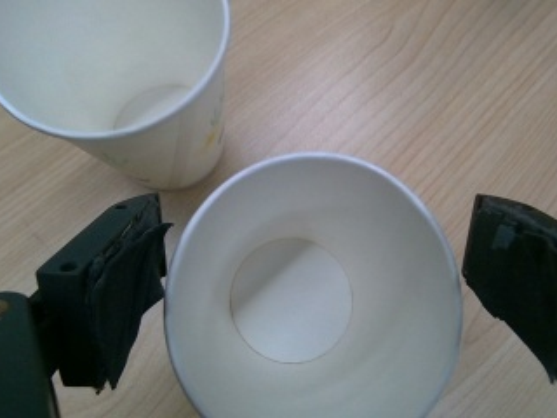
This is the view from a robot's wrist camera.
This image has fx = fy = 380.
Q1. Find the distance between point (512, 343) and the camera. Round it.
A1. 16 cm

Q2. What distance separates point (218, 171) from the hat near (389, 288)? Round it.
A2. I can't spot any hat.

